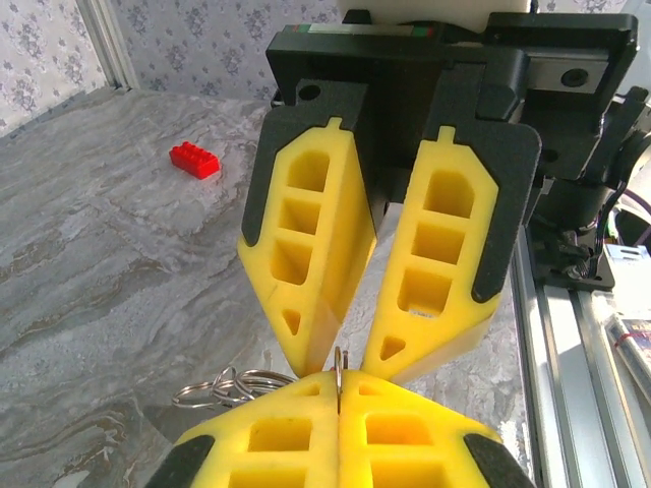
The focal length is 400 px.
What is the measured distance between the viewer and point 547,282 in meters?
0.374

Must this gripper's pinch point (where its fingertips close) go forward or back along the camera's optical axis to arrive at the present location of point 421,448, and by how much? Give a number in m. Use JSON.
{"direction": "back", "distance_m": 0.033}

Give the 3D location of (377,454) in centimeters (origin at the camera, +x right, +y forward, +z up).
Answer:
(0.7, 5.9, -3.1)

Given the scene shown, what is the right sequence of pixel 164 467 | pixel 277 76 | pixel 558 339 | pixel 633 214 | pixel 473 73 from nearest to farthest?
pixel 164 467, pixel 473 73, pixel 277 76, pixel 558 339, pixel 633 214

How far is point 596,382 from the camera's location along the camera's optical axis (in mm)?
302

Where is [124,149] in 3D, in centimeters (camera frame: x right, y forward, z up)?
(-29.3, 56.5, 13.5)

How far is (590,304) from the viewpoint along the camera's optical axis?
35.7 centimetres

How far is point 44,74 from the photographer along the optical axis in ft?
2.164

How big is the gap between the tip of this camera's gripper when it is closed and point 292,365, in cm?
1.3

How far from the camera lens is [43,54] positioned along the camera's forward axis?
65.3 cm

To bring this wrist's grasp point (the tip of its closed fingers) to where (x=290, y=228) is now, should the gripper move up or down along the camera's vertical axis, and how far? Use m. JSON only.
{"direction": "up", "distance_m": 0.039}

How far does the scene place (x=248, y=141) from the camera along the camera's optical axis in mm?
578

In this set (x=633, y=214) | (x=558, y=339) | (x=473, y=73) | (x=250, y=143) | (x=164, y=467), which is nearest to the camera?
(x=164, y=467)

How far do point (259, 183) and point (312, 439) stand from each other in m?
0.066

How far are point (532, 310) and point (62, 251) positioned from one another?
1.535 ft

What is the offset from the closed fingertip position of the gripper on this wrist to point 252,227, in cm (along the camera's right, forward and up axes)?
(-2.2, 1.2, 4.0)

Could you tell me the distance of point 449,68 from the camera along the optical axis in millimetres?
100

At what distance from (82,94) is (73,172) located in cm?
29.2

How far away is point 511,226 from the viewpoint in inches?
3.38

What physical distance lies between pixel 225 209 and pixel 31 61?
47.4 centimetres

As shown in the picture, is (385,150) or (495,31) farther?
(385,150)

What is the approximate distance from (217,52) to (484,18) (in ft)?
2.389

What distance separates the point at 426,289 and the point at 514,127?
0.137 feet

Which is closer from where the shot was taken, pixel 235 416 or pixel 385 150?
pixel 235 416

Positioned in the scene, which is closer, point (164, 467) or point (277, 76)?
point (164, 467)

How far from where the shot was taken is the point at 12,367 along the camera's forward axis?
31.6 centimetres

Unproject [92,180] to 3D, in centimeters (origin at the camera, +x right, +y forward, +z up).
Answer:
(-30.8, 51.1, 8.3)
